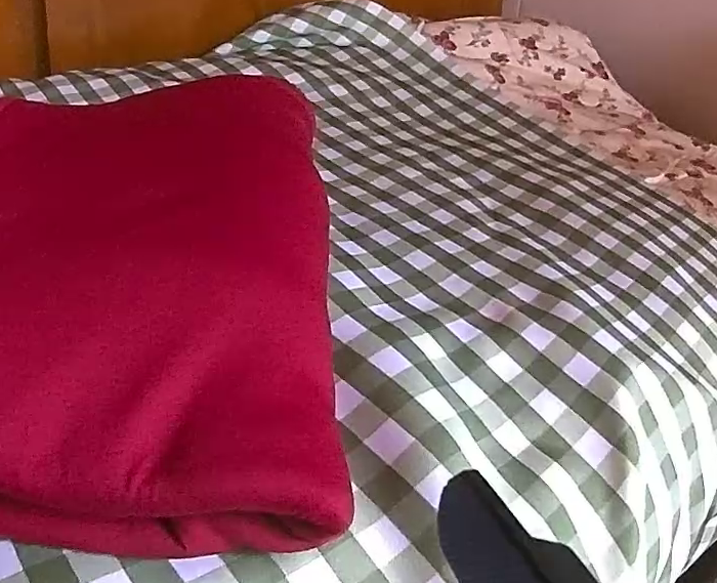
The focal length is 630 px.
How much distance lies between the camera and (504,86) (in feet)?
2.241

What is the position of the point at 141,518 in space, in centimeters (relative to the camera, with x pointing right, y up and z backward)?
(-6.0, -6.7, -16.3)

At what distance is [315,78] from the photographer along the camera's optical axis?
570mm

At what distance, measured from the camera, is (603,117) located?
0.716 metres

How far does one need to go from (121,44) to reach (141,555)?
1.852 feet

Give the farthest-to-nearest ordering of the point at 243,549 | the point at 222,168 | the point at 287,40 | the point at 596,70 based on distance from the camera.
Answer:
the point at 596,70
the point at 287,40
the point at 222,168
the point at 243,549

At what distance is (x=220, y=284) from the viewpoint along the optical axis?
7.86 inches

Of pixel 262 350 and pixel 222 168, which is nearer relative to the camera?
pixel 262 350

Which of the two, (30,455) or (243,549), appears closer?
(30,455)

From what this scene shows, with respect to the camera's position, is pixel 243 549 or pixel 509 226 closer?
pixel 243 549

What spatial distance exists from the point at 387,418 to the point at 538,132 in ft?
1.449

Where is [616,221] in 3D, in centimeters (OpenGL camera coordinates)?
(21.6, 5.6, -48.0)

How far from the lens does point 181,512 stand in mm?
155

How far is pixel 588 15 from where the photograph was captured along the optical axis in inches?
34.19

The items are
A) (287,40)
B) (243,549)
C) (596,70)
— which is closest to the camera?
(243,549)

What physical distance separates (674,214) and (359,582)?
47.4cm

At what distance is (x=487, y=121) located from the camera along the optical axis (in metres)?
0.584

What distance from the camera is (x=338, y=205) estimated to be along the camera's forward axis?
1.333 feet

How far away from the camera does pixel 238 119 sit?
29.2 centimetres

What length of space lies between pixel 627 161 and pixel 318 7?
378 mm

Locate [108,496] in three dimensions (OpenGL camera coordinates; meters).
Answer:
(-0.063, -0.054, -0.145)

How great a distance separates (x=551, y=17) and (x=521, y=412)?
0.839 meters

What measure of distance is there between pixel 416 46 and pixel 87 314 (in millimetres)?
583
